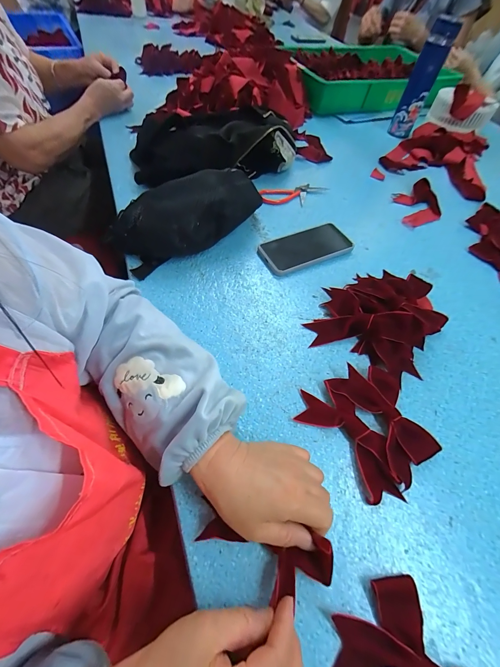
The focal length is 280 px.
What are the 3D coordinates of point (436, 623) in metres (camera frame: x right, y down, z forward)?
(0.163, 0.254, 0.241)

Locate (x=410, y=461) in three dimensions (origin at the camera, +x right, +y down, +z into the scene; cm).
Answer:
(17.9, 14.3, 30.7)

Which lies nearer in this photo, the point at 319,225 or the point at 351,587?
the point at 351,587

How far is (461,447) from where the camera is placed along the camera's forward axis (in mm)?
326

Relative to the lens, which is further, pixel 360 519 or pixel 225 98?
pixel 225 98

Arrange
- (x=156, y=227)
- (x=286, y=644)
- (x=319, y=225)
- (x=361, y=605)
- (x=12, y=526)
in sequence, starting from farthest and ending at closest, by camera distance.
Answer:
(x=319, y=225) > (x=156, y=227) > (x=361, y=605) > (x=286, y=644) > (x=12, y=526)

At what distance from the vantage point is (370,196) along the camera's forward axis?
23.62 inches

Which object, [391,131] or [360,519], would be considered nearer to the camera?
[360,519]

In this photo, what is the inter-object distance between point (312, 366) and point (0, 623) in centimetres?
33.6

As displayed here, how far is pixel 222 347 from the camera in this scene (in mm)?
379

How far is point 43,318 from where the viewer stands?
232 millimetres

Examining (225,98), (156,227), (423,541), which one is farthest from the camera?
(225,98)

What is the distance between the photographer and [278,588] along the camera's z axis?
0.760 feet

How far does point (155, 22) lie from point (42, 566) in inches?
70.84

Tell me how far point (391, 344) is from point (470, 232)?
1.292 feet

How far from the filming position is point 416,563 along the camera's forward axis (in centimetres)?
26.2

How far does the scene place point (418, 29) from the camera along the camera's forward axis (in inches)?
40.14

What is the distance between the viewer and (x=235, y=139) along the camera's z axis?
21.70 inches

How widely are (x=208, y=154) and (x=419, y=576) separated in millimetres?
668

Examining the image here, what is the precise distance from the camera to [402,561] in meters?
0.262

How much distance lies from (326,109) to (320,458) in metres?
0.992

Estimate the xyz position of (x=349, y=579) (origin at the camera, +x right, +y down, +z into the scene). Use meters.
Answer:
(0.092, 0.226, 0.253)

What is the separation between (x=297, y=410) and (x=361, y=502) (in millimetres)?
112
